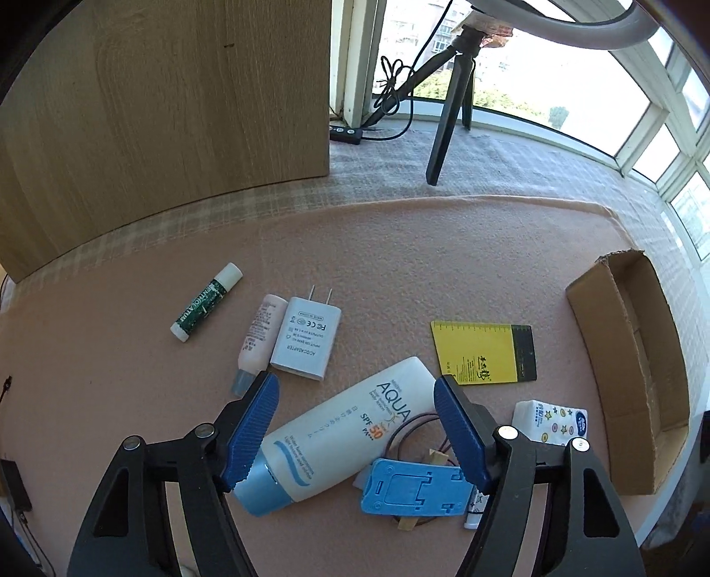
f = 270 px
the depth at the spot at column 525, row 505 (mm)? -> From the lens, the spot at column 525, row 505 is about 41 millimetres away.
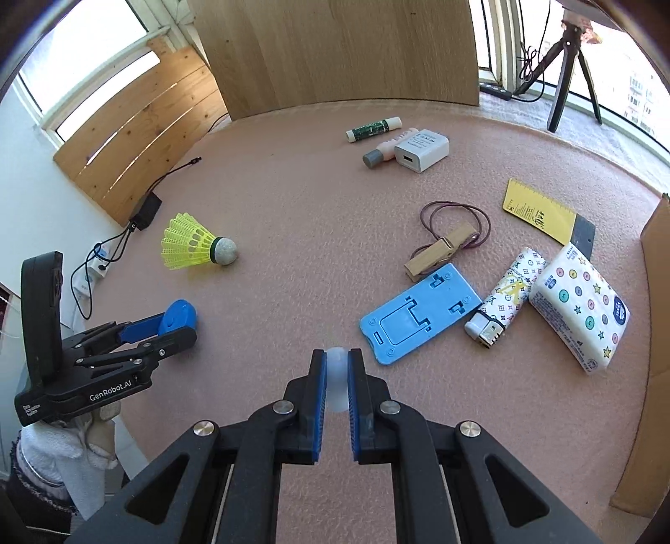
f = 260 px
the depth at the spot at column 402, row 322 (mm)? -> From the lens, the spot at column 402, row 322 is about 161 millimetres away.
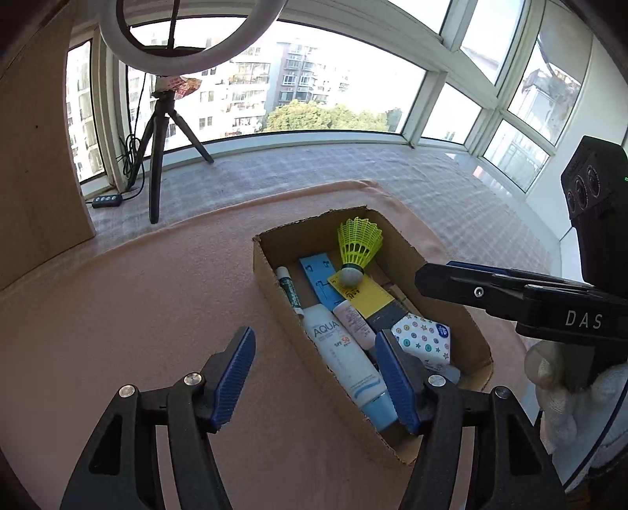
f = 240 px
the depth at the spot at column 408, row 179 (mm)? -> From the lens, the spot at column 408, row 179 is about 567 millimetres away.
